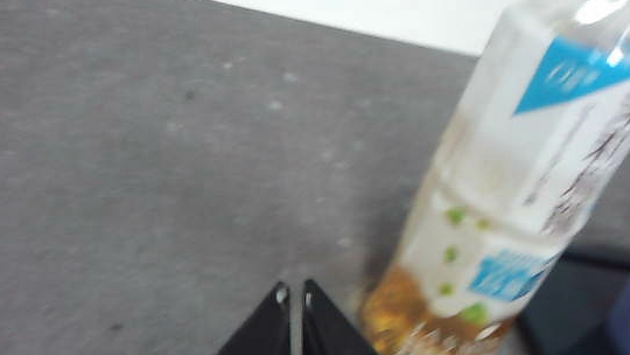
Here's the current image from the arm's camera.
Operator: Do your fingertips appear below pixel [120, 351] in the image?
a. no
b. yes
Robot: a
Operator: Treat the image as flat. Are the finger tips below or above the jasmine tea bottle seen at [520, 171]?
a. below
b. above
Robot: a
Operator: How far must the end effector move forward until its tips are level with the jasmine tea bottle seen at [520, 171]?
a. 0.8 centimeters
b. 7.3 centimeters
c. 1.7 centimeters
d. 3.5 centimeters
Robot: b
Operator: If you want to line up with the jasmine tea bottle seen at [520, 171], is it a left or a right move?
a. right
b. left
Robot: a
